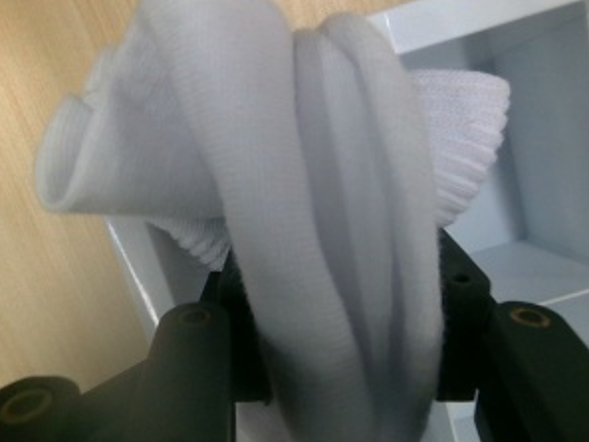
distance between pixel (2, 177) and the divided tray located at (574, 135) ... 0.205 m.
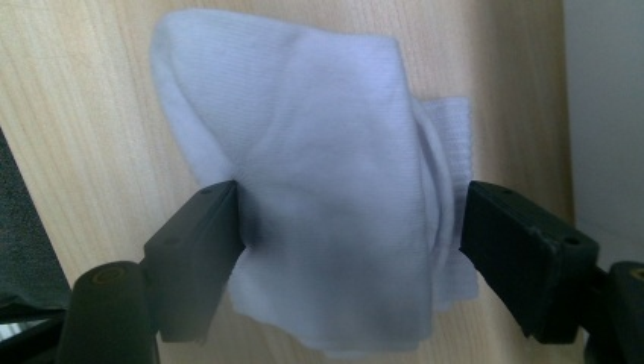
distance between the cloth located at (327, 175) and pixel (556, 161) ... 0.097 m.
